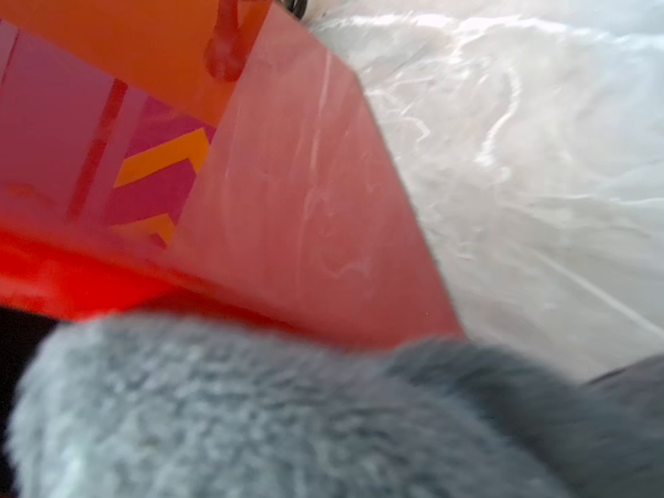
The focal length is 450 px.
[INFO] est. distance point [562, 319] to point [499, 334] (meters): 0.019
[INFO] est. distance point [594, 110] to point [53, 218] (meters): 0.150
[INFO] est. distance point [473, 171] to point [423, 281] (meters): 0.049
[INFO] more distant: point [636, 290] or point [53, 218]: point [636, 290]
